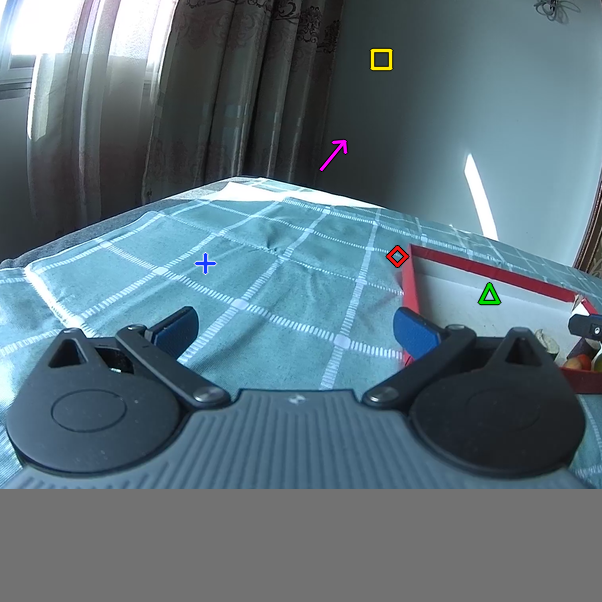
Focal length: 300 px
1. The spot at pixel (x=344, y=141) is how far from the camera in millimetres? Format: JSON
{"result_mm": 1267}
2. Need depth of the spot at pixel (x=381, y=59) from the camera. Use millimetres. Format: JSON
{"result_mm": 1075}
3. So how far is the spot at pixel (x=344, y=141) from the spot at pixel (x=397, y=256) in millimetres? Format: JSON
{"result_mm": 989}
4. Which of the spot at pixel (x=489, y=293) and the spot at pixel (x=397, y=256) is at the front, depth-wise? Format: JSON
{"result": "spot at pixel (x=489, y=293)"}
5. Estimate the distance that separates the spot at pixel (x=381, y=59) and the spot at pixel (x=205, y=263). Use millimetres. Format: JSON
{"result_mm": 1218}
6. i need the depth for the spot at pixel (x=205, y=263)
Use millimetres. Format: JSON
{"result_mm": 296}
